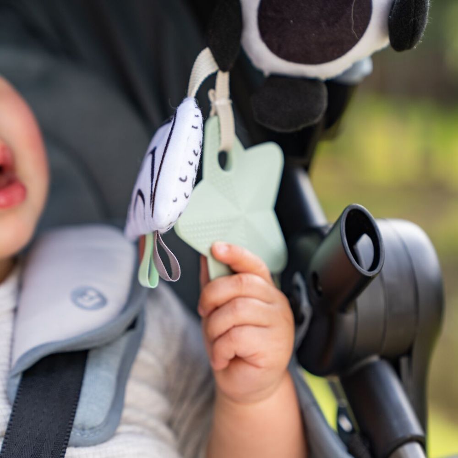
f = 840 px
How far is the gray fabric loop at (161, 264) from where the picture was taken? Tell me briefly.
I'd say 38.3 cm.
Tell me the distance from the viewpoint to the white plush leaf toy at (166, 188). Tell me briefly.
Approximately 36.3 cm.
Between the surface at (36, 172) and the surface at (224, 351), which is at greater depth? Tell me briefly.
The farther one is the surface at (36, 172).
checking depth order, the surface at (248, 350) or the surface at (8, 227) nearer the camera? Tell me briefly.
The closer one is the surface at (248, 350).
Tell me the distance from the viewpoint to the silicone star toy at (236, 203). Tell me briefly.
Maybe 45.0 cm.
